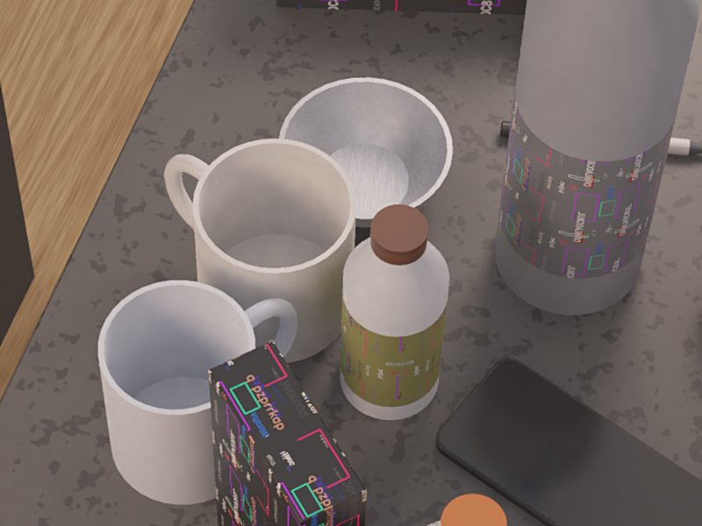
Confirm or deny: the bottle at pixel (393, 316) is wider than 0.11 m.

nope

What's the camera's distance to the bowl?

1.41 m

